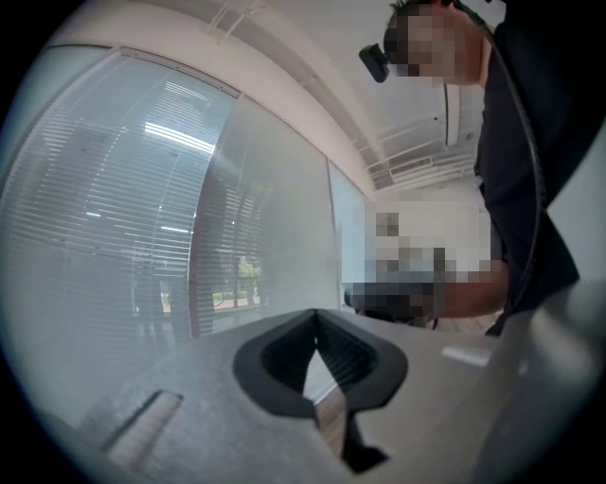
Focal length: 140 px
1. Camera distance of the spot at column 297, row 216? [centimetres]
Maybe 97.2 cm.
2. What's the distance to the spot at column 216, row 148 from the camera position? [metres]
Around 0.599 m.
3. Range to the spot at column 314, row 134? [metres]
The spot at column 314, row 134 sits about 1.381 m away.
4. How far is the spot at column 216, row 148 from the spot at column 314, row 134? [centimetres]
I'd say 118.5 cm.
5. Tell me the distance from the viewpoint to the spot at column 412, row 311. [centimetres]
16.0 cm or so.
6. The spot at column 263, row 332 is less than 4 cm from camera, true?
No
